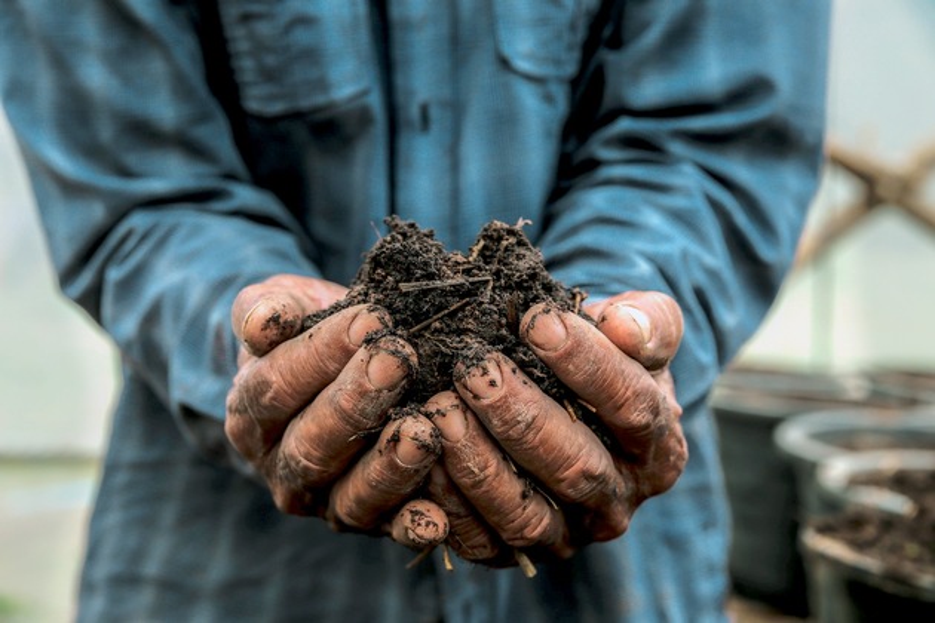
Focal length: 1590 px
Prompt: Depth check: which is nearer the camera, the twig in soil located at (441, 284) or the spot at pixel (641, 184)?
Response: twig in soil located at (441, 284)

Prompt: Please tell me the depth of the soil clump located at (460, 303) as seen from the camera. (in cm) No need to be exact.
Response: 54

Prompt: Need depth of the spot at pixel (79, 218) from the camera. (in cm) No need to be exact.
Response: 63

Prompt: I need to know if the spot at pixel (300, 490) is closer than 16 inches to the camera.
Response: No

